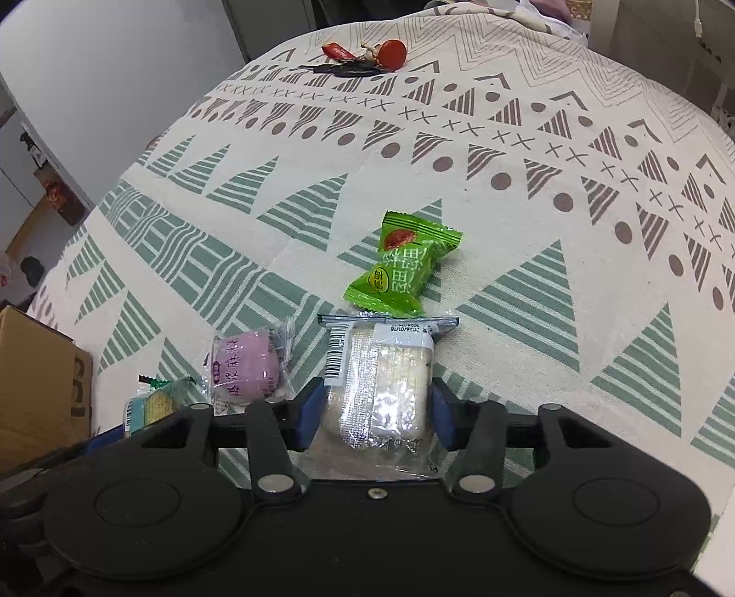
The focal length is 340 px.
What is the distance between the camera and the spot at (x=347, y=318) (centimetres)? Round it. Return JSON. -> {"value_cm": 15}
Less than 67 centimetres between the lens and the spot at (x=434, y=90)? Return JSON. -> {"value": true}
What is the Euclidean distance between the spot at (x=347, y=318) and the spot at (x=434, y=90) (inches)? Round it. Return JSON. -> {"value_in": 11}
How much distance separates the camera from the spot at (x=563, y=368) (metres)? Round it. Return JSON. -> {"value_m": 0.15}
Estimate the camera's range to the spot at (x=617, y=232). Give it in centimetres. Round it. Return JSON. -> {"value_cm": 18}
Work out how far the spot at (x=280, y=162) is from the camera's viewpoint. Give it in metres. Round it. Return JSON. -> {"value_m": 0.28}
